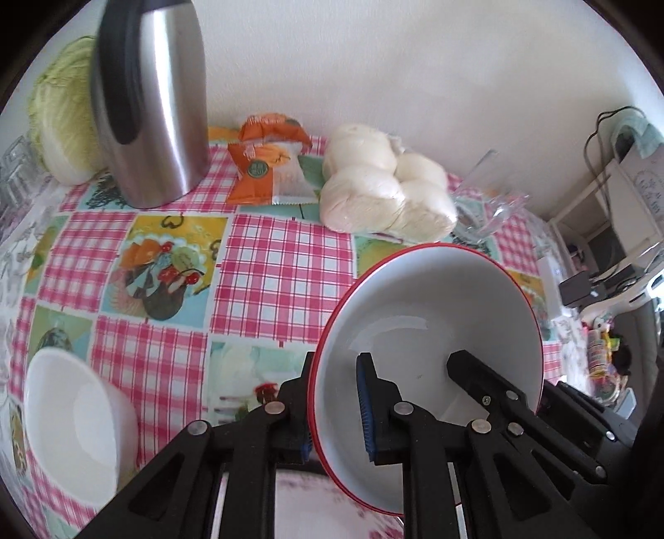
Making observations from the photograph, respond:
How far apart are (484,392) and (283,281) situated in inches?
7.01

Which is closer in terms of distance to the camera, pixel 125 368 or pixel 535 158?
pixel 125 368

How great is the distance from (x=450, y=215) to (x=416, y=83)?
23.5 centimetres

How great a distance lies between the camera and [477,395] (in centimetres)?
10.8

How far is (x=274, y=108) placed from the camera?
1.012 feet

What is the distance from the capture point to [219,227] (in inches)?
8.98

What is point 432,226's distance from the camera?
0.244 m

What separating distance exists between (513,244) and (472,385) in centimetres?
36.2

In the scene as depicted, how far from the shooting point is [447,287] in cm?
12.3

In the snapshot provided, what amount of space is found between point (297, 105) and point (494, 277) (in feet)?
1.208

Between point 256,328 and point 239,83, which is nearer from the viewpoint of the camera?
point 256,328

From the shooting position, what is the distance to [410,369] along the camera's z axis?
0.141 m

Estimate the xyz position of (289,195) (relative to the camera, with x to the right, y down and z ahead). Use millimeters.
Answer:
(-47, -97, 240)

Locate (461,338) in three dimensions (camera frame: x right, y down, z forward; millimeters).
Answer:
(74, 28, 136)

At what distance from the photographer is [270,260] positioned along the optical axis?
0.743ft

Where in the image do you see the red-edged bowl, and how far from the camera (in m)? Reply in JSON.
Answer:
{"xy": [431, 299], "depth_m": 0.133}

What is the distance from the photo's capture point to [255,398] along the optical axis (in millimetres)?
179

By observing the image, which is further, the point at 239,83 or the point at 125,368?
the point at 239,83

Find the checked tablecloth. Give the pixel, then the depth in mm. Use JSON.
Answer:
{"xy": [270, 265], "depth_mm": 224}
